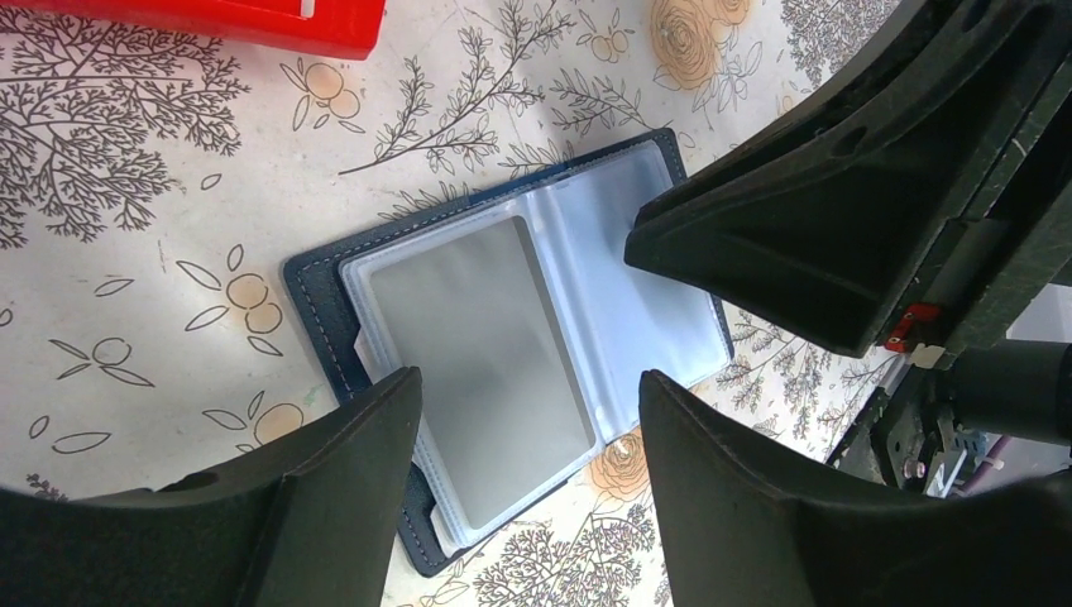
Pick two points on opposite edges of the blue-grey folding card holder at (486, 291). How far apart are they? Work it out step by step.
Actual size ≈ 9.8 cm
Edge pixels: (475, 195), (575, 471)
Size in pixels = √((575 − 475)² + (471 − 195)²) = 294 px
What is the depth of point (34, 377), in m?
0.12
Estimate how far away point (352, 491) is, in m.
0.09
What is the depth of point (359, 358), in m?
0.15
